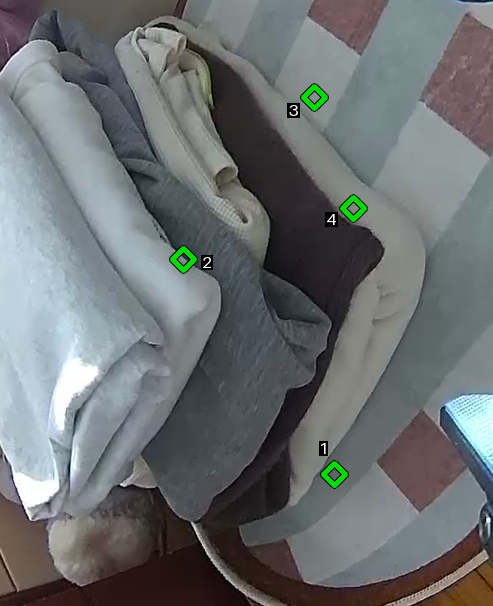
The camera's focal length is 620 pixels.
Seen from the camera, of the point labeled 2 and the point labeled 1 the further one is the point labeled 1.
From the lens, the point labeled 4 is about 376mm away.
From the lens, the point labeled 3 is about 468mm away.
